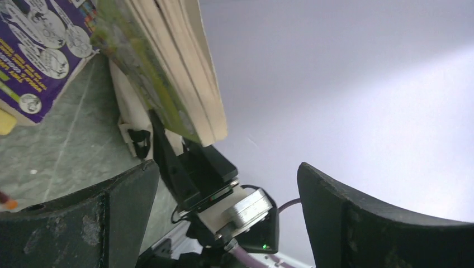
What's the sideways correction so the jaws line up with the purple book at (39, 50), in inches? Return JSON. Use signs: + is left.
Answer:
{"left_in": 9.1}
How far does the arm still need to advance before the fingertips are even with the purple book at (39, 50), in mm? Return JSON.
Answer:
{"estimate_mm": 175}
